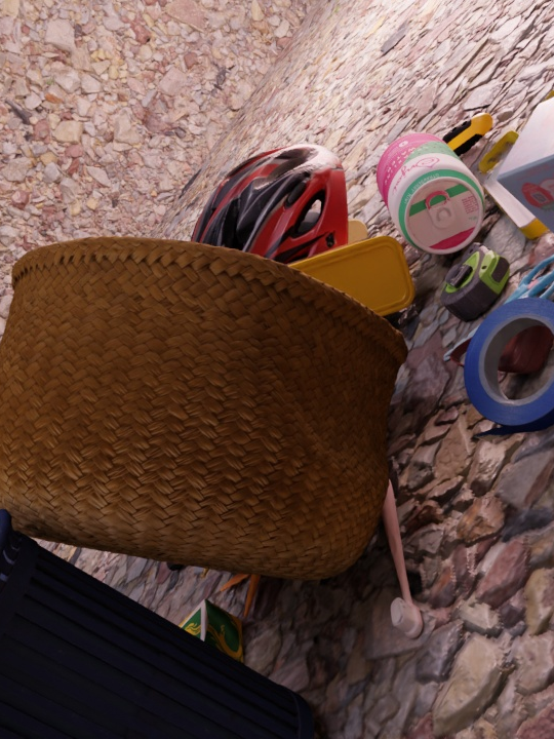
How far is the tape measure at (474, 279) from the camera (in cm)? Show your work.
Edge pixels: (496, 252), (451, 314)
Real span ≈ 6.5 cm
Span in the image = √((496 − 451)² + (314 − 252)²) = 77 px
Focal length ≈ 940 px
Depth = focal length × real span / span in the image = 940 × 6.5 / 77 = 79.4 cm
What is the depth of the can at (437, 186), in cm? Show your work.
Edge pixels: (431, 134), (431, 254)
Real span ≈ 12.0 cm
Span in the image = 254 − 134 = 120 px
Depth = focal length × real span / span in the image = 940 × 12.0 / 120 = 94.0 cm
